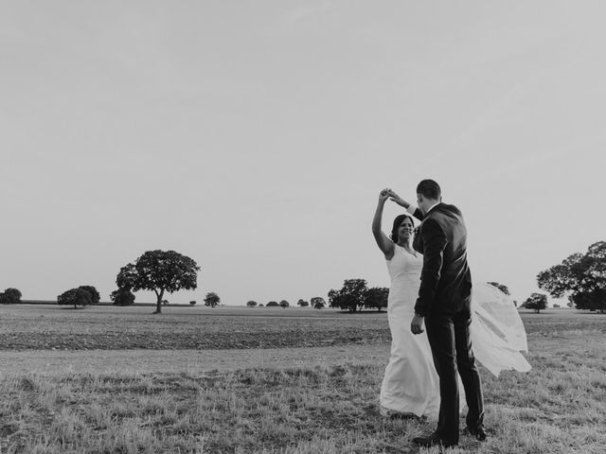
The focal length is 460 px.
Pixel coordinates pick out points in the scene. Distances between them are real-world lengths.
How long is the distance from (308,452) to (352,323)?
120 feet

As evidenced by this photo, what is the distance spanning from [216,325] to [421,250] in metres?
31.5

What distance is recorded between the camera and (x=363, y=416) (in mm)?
6508

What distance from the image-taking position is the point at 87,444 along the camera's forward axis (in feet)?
16.3

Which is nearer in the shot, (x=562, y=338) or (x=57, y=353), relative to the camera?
(x=57, y=353)

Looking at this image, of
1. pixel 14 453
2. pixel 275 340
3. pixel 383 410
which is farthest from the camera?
pixel 275 340

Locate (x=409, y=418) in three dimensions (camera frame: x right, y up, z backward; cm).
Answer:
(144, -259, -628)

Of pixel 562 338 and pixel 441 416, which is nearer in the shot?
pixel 441 416

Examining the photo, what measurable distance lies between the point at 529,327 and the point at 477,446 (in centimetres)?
3298

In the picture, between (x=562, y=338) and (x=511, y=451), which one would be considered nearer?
(x=511, y=451)

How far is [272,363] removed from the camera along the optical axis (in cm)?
1259

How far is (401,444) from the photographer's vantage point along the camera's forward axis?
527 centimetres

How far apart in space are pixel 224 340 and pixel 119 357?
23.2 feet

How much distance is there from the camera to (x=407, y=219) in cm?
662

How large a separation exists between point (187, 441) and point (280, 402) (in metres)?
2.17

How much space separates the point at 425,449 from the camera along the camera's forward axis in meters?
4.97

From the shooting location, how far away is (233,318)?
55.0 metres

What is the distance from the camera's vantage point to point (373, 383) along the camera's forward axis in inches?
354

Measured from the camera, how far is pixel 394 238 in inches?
269

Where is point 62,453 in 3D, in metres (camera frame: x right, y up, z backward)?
(-2.41, -2.27, -4.64)

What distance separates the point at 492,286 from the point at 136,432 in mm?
5683

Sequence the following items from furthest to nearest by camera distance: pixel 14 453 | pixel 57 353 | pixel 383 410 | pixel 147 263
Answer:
pixel 147 263 > pixel 57 353 > pixel 383 410 > pixel 14 453

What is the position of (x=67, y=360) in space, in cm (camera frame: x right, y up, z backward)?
(-647, -368, -1277)
